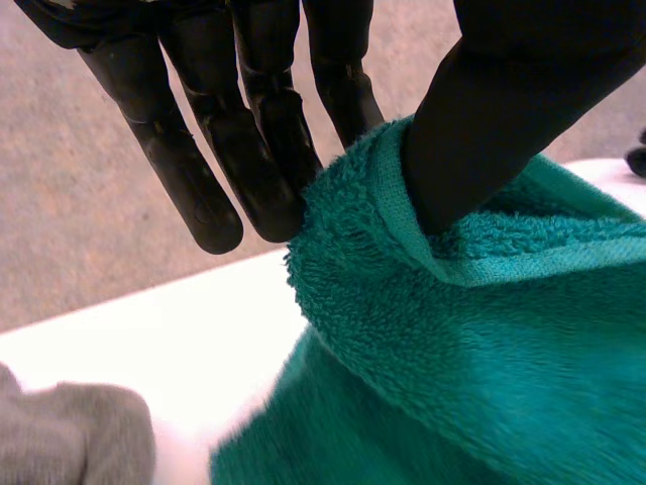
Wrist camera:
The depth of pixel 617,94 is 838 mm.
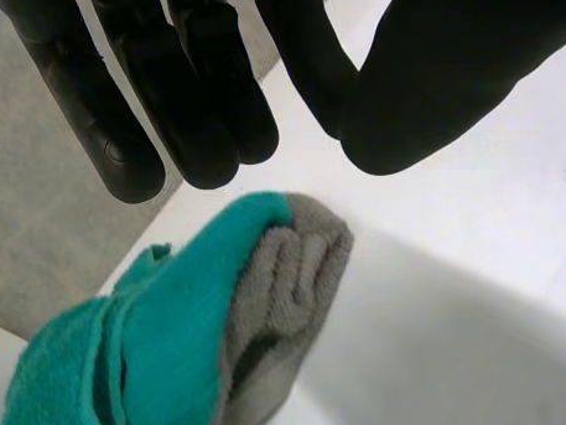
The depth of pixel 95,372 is 243 mm.
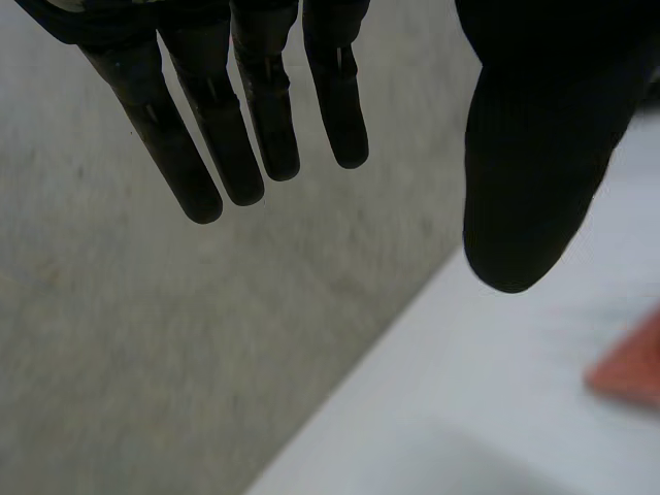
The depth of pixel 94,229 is 557 mm.
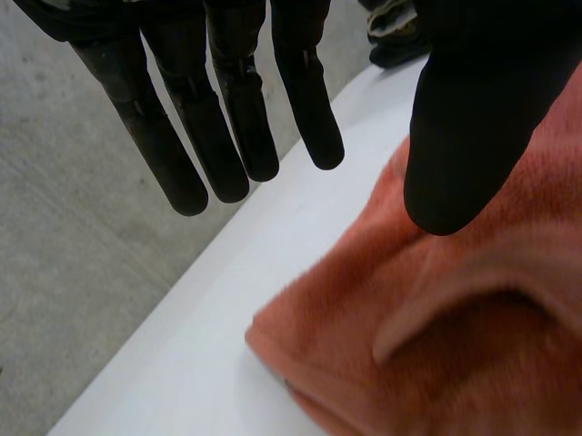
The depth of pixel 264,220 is 493 mm.
